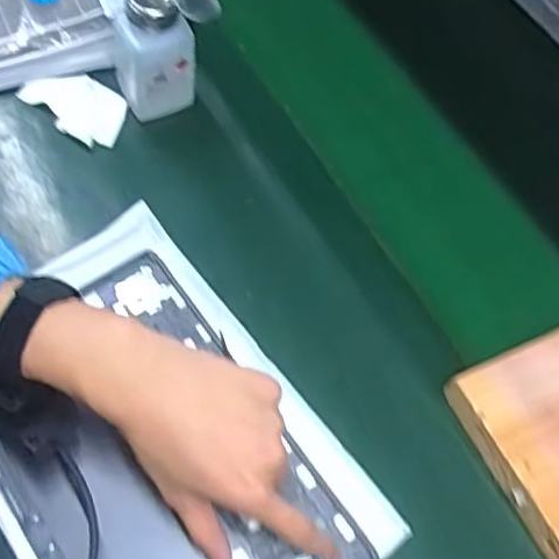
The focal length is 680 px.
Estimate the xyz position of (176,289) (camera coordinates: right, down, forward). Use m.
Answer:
(-0.077, 0.007, 0.492)

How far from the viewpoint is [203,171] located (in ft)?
1.92

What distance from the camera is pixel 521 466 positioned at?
0.45 meters

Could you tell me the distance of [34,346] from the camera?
35.5 centimetres

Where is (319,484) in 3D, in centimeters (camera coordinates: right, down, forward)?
(2.3, 12.8, 44.4)

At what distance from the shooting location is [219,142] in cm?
58.2

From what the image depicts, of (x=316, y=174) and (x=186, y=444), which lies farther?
(x=316, y=174)

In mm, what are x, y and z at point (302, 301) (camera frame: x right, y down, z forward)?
(17, 18, 594)

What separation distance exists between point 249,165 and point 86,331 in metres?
0.27

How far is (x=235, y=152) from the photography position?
0.59 metres

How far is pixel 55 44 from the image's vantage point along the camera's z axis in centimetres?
56.4

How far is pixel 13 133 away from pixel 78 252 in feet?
0.46

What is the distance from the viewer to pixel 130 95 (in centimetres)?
57.5

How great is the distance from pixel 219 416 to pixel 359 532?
132 mm

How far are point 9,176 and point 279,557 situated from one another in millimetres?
342

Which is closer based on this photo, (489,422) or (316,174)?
(489,422)

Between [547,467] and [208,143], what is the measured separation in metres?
0.35

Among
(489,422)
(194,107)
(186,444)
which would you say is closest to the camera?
(186,444)

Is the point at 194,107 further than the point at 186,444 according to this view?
Yes

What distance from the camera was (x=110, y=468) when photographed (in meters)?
0.42

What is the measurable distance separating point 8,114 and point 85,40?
3.71 inches

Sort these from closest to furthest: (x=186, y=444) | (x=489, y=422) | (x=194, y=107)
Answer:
(x=186, y=444) < (x=489, y=422) < (x=194, y=107)

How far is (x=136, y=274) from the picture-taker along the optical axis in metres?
0.49
